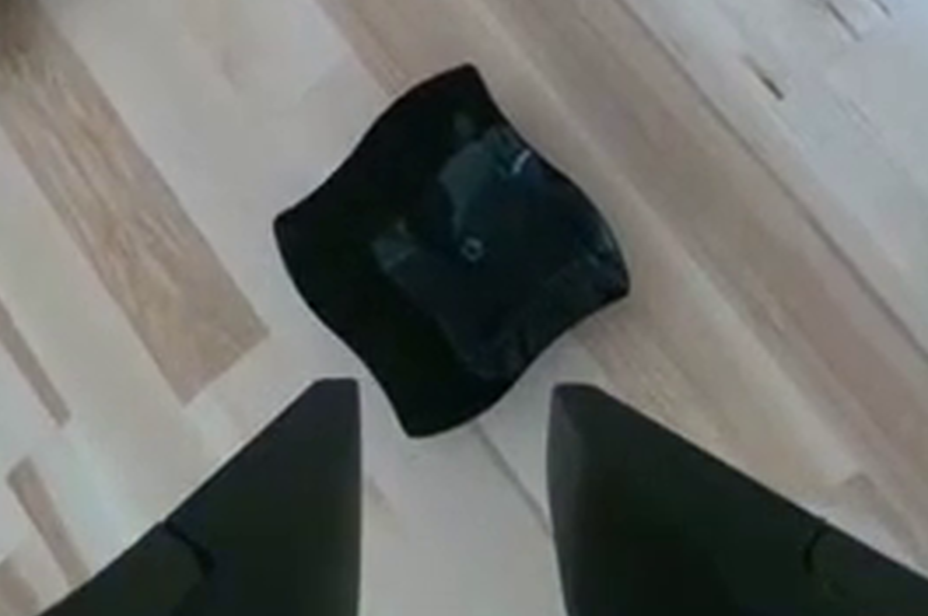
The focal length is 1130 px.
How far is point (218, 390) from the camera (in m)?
0.412
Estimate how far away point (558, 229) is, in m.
0.334
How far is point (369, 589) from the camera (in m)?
0.390
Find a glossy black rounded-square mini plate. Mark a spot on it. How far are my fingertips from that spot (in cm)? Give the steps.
Where the fingertips would meet: pixel (465, 435), depth ≈ 10.9 cm
Glossy black rounded-square mini plate: pixel (453, 250), depth ≈ 36.4 cm
Ahead = object depth - fingertip depth = 36.4 - 10.9 = 25.5 cm
Right of the fingertips ≈ 2.1 cm
Down from the fingertips ≈ -1.6 cm
Distance = √(ahead² + right² + down²) = √(25.5² + 2.1² + (-1.6)²) = 25.6 cm
